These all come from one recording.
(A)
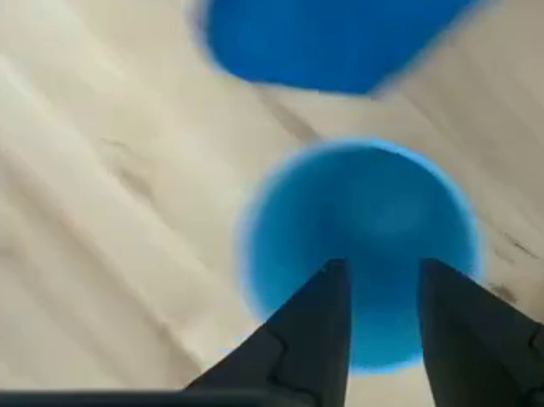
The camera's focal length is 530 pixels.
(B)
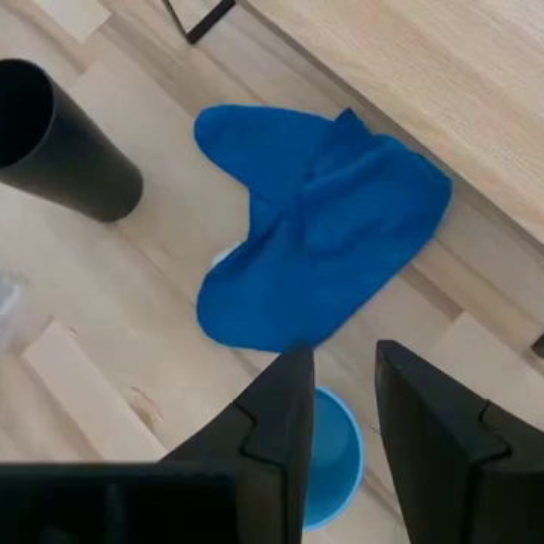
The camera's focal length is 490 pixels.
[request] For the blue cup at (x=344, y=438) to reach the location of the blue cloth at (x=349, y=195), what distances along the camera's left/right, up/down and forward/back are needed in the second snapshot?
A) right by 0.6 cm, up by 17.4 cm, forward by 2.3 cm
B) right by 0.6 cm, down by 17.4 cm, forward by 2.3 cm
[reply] A
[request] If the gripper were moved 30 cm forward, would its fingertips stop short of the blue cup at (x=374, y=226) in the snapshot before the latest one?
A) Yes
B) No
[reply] B
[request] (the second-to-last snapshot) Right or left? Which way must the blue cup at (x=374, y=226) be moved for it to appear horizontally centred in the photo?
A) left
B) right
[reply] A
